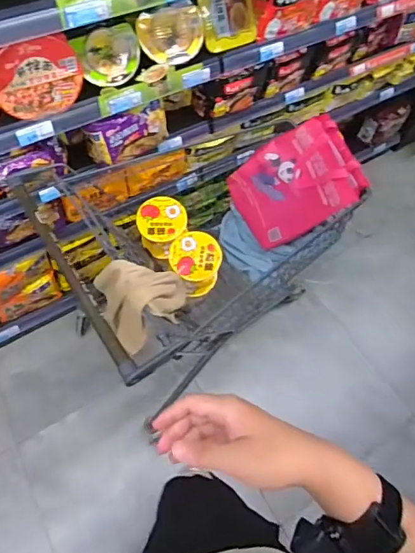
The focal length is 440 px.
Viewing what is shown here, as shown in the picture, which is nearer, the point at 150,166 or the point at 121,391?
the point at 150,166

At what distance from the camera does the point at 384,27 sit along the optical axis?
1.419m

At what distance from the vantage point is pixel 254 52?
1.128 m

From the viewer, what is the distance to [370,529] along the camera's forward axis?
43.0cm

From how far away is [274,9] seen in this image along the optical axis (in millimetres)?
1050

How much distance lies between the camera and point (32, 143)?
0.933 metres

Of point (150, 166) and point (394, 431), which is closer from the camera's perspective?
point (150, 166)

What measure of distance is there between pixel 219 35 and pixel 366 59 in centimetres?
73.5

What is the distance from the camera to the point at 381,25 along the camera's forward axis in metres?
1.395

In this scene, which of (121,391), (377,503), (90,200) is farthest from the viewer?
(121,391)

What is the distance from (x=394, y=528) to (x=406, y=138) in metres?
2.164

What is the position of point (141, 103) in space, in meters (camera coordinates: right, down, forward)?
(-0.168, -0.441, 1.030)

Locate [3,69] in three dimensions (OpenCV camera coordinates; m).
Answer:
(-0.411, -0.418, 0.789)

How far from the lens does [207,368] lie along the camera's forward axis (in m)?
1.730

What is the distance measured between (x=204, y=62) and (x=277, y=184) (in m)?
0.396

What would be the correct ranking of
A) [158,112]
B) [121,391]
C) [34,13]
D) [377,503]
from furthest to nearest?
[121,391], [158,112], [34,13], [377,503]

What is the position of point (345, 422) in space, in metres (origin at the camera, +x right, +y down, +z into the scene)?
(0.461, 0.469, 1.681)

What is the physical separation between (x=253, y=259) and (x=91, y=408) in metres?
0.730

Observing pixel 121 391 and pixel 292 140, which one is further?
pixel 121 391

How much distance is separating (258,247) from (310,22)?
667mm

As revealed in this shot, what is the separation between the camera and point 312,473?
17.31 inches

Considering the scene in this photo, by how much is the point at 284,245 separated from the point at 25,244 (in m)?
0.765

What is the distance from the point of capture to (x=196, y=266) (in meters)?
1.157
